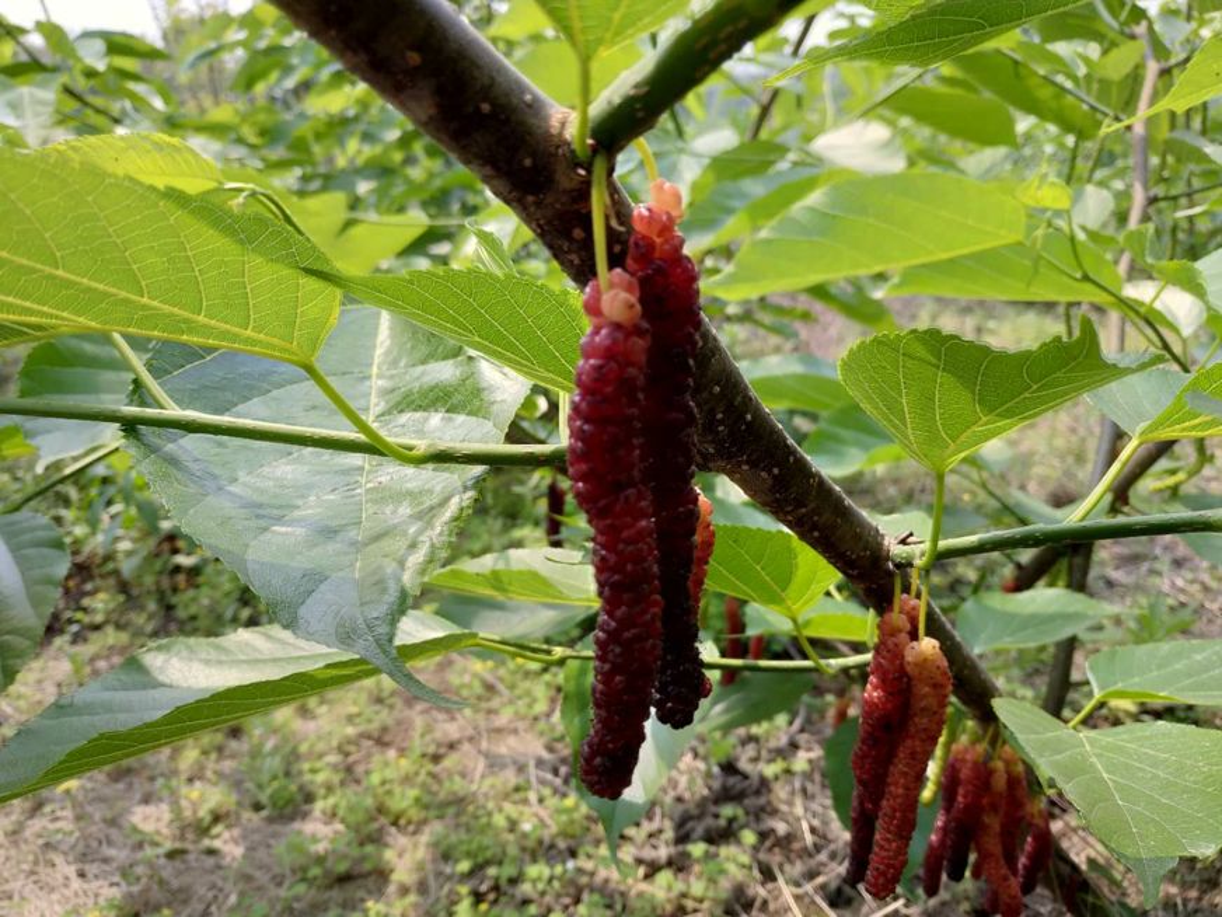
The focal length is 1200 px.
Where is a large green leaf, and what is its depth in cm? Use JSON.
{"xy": [331, 499], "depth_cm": 25.4}
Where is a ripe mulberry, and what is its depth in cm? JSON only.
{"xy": [671, 440], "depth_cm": 18.5}
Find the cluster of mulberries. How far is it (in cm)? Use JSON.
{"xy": [641, 492], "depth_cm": 17.7}
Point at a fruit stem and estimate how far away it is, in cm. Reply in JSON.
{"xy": [600, 220], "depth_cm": 17.1}
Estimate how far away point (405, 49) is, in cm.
16.5
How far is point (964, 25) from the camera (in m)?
0.199
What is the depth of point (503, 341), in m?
0.227
